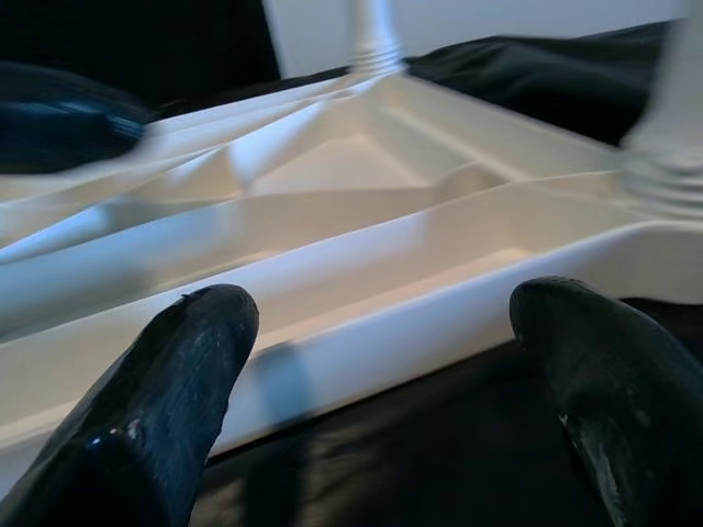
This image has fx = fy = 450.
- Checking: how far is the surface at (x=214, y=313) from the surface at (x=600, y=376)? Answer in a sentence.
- The direct distance between the surface at (x=214, y=313) and the surface at (x=600, y=376) works out to 6.6 cm.
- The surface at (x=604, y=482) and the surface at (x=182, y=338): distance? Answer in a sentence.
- Going straight from the surface at (x=604, y=482) to the surface at (x=182, y=338) covers 7.1 cm.
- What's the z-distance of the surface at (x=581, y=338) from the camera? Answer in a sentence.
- The estimated depth of the surface at (x=581, y=338) from the camera is 7.6 cm.
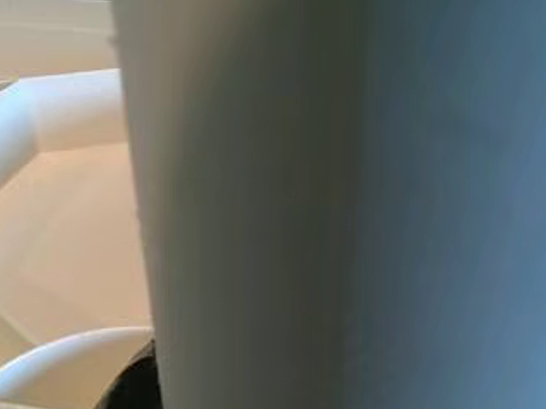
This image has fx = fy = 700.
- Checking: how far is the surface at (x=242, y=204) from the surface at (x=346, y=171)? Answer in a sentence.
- The direct distance between the surface at (x=242, y=204) and the surface at (x=346, y=171) works out to 0.8 cm.
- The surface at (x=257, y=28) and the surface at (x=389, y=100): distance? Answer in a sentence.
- Going straight from the surface at (x=257, y=28) to the surface at (x=389, y=100) covers 1.0 cm.
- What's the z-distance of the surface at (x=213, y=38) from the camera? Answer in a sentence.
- The estimated depth of the surface at (x=213, y=38) from the camera is 4.8 cm.
